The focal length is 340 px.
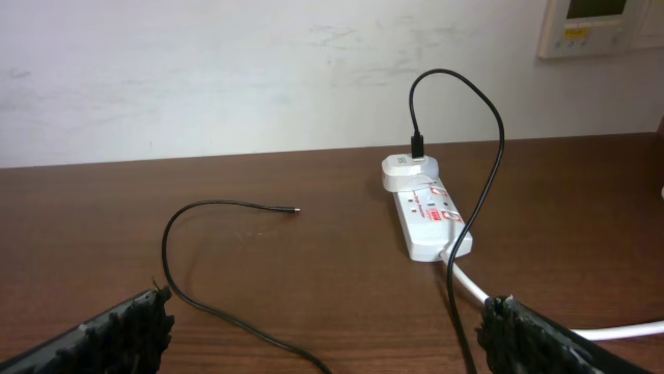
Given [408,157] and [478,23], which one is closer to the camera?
[408,157]

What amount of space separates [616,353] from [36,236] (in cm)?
63.8

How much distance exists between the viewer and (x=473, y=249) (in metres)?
0.360

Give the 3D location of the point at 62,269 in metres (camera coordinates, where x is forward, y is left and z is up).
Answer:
(0.381, 0.304, -0.095)

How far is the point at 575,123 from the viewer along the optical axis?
0.586m

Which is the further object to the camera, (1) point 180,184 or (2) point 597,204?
(1) point 180,184

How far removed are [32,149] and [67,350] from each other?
781 mm

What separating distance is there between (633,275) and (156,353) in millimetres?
403

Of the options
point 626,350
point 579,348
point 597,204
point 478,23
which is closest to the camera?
point 579,348

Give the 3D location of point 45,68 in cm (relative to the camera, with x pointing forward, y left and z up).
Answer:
(56.5, 48.1, 20.0)

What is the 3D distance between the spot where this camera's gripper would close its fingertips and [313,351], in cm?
20.1

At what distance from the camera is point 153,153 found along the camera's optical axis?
637 mm

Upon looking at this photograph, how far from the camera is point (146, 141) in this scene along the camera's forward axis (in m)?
0.625

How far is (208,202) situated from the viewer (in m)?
0.488

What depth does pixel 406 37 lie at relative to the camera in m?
0.530

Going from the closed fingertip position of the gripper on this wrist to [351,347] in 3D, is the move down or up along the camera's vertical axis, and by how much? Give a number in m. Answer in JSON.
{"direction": "down", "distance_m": 0.095}

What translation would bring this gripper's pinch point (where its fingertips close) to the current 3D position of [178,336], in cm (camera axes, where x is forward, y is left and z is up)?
(19.7, 13.1, -9.5)

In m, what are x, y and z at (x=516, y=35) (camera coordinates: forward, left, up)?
(0.523, -0.293, 0.236)

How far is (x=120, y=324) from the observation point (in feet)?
0.246

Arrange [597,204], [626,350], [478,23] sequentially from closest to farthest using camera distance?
[626,350], [597,204], [478,23]

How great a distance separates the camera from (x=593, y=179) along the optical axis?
469mm

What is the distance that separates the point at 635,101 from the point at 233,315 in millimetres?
708

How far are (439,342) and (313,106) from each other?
0.428 m

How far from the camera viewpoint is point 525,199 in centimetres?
43.4

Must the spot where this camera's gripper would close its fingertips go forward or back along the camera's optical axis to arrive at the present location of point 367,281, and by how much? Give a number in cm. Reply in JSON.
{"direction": "forward", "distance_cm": 23.7}

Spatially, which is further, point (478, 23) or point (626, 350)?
point (478, 23)

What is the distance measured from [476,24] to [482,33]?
18 millimetres
